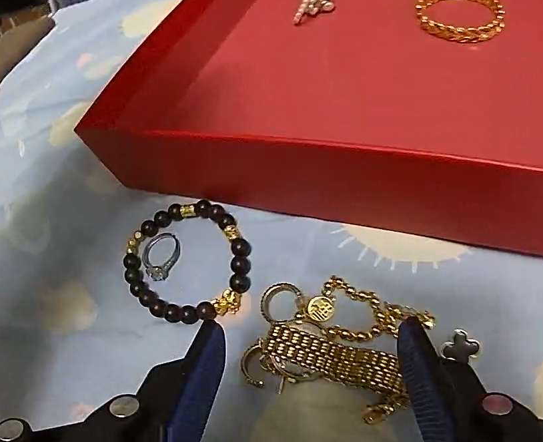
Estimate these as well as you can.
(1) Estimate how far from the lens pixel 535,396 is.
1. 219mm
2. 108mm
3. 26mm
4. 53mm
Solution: 2
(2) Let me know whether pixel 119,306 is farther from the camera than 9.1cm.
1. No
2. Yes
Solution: 2
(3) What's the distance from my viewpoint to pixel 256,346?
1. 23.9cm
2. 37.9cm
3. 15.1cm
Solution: 3
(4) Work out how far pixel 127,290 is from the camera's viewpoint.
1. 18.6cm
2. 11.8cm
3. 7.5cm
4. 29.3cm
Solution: 1
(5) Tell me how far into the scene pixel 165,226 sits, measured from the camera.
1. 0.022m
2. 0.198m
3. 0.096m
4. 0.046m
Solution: 2
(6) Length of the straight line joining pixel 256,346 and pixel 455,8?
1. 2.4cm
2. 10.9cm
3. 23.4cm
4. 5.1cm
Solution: 3
